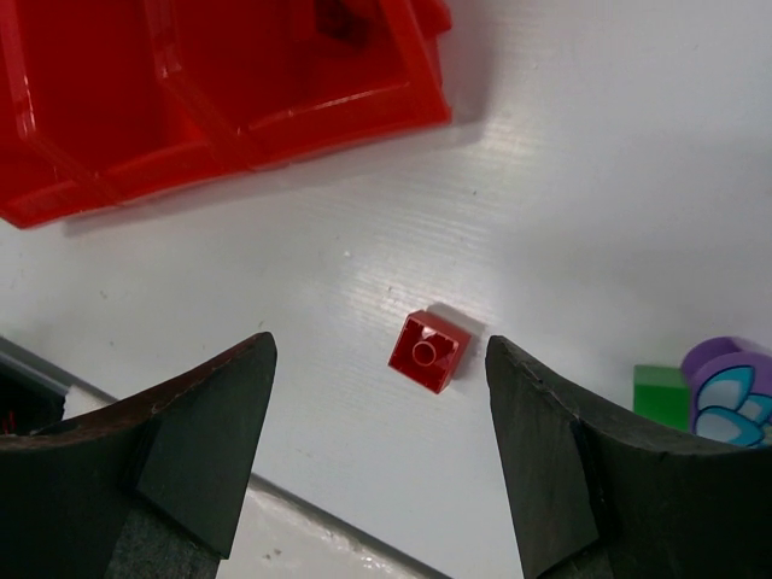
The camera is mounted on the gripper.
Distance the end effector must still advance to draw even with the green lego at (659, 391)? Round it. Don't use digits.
two centimetres
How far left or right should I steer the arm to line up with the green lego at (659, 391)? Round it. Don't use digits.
right: twelve centimetres
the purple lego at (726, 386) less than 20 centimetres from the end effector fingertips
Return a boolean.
true
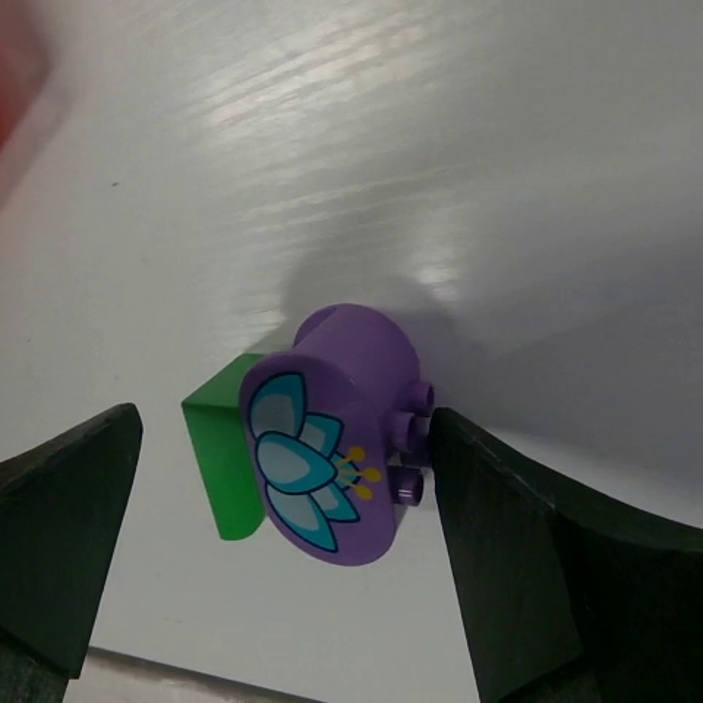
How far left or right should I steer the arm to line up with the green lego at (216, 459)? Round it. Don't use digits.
left: two centimetres
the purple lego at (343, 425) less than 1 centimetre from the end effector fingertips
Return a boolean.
false
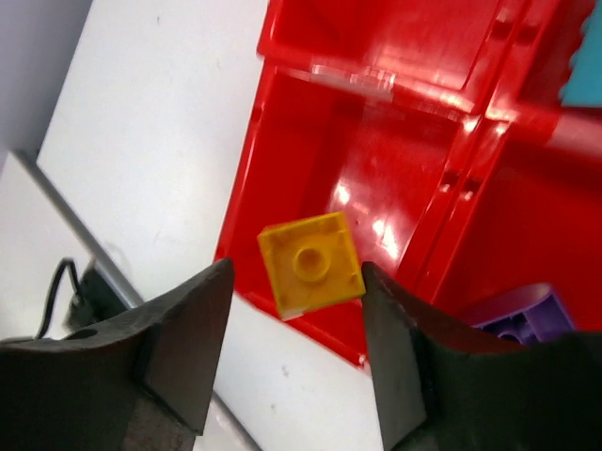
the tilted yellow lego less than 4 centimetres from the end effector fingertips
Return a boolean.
true
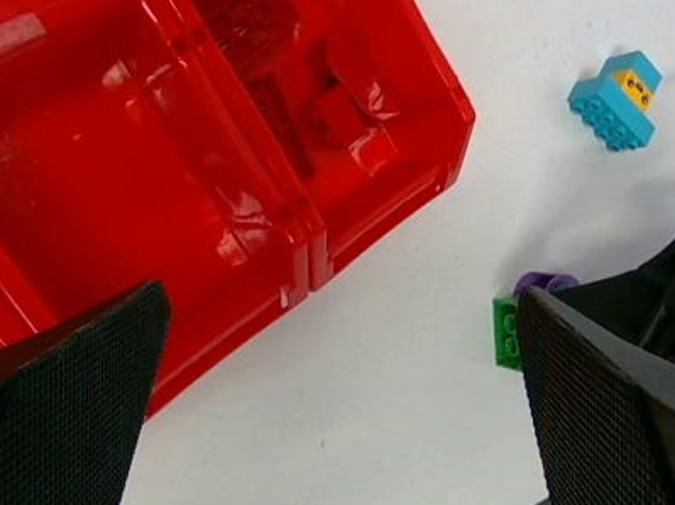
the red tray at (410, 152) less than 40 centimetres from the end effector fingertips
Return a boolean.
true
